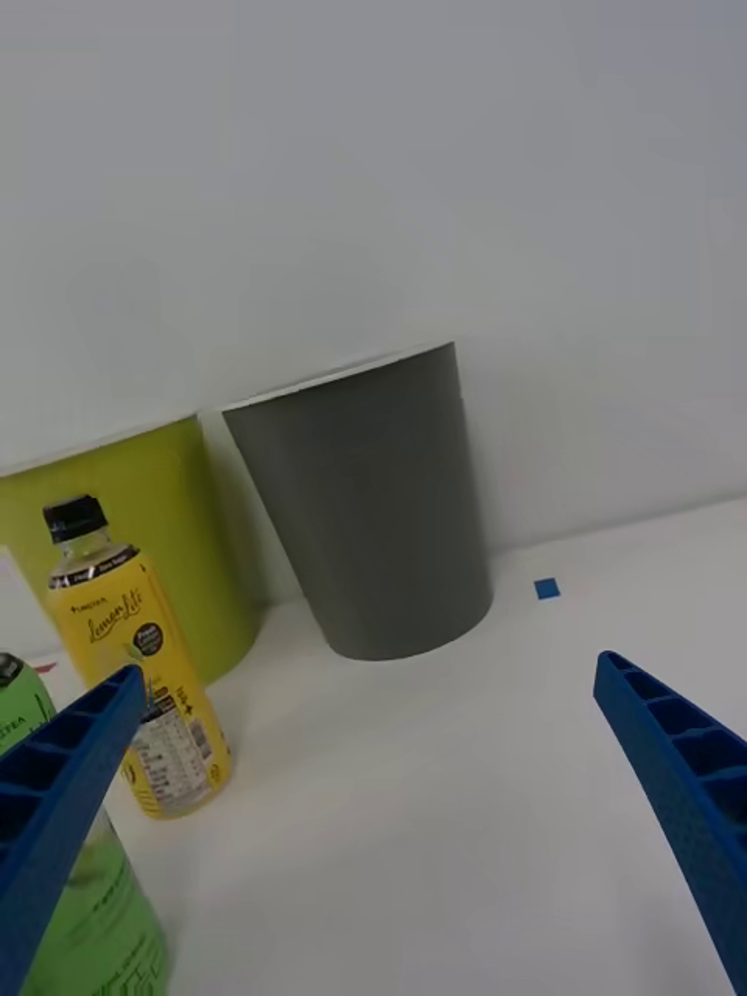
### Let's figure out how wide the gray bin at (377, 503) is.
The span of the gray bin at (377, 503) from edge to edge is 164 mm.

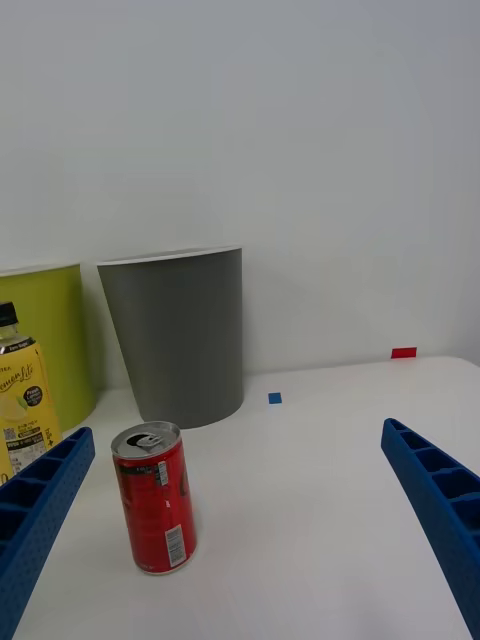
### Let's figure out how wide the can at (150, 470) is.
The span of the can at (150, 470) from edge to edge is 49 mm.

